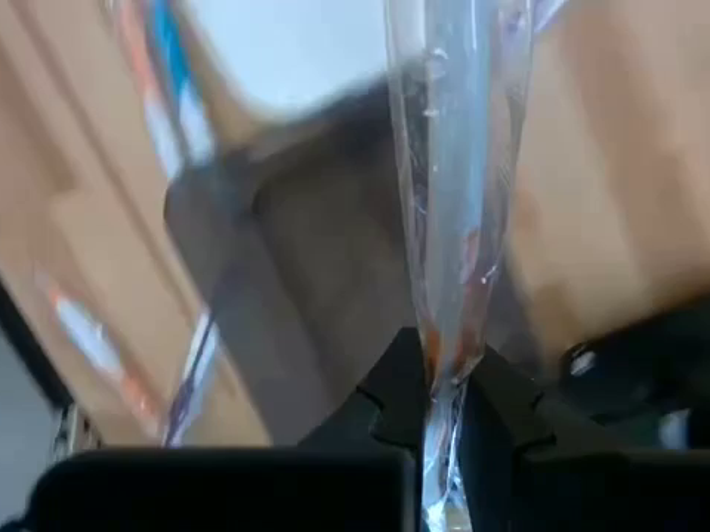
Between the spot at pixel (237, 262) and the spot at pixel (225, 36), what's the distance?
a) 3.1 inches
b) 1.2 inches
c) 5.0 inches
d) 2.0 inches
c
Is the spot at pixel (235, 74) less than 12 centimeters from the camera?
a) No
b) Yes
a
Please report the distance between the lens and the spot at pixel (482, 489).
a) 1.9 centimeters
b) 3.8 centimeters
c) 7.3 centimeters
c
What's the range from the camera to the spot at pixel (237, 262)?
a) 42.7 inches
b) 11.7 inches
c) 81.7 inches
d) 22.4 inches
b
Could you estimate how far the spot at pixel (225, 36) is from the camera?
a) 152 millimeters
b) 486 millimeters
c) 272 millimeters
c
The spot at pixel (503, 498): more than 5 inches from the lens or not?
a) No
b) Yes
a
